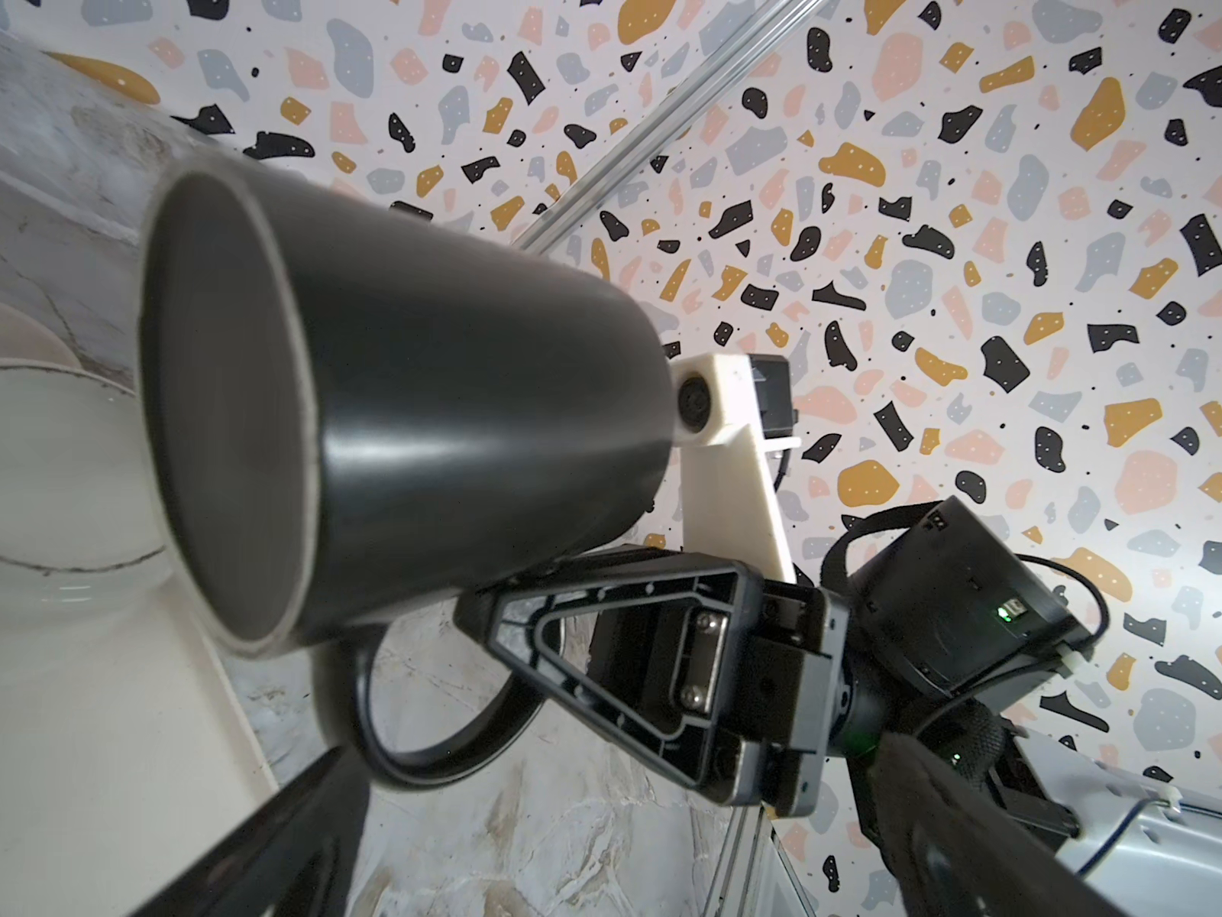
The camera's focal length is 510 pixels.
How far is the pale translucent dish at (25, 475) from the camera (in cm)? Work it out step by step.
True span ≈ 7.6 cm
Edge pixels: (35, 361), (35, 604)
Span in pixels = 604 - 361 = 243 px
Distance = focal length * true span / span in pixels = 510 * 7.6 / 243 = 16.0 cm
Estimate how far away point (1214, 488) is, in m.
0.512
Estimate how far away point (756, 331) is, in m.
0.643
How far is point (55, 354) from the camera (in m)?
0.244
